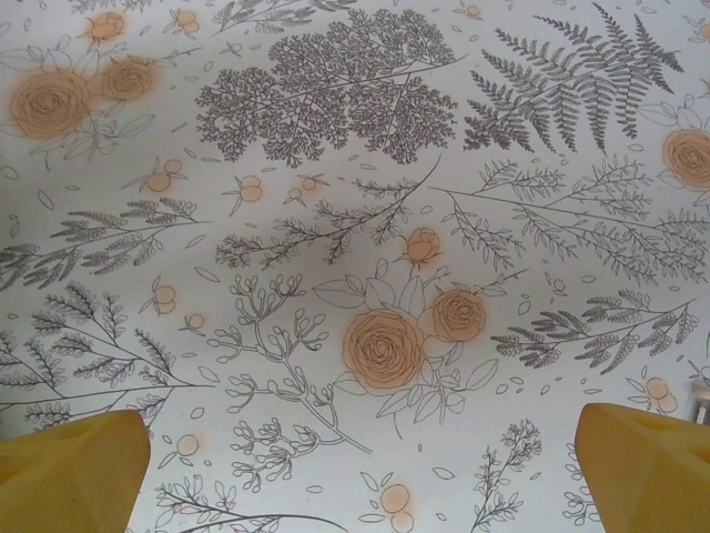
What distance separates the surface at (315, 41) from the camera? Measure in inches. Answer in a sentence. The estimated depth of the surface at (315, 41) from the camera is 10.0 in.
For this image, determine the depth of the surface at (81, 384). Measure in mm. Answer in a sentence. The surface at (81, 384) lies at roughly 193 mm from the camera.
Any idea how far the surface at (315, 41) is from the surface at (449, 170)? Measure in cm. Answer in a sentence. As the crow flies, the surface at (315, 41) to the surface at (449, 170) is 11.2 cm.
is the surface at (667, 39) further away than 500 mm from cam no
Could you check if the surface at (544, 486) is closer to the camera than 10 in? yes
